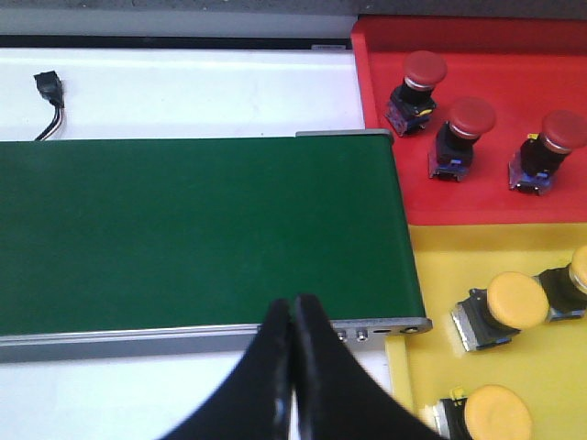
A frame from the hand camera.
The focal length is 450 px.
> For my lab report, what is the width of the red button seen at (425, 68)?
[1] 0.019 meters
[2] 0.037 meters
[3] 0.005 meters
[4] 0.010 meters
[2] 0.037 meters
> Which is the more distant of the yellow tray seen at (541, 366) and the red tray seen at (525, 66)?
[1] the red tray
[2] the yellow tray
[1] the red tray
> Which is nearer to the camera, would you say: the yellow button seen at (496, 414) or the red button seen at (425, 68)?
[1] the yellow button
[2] the red button
[1] the yellow button
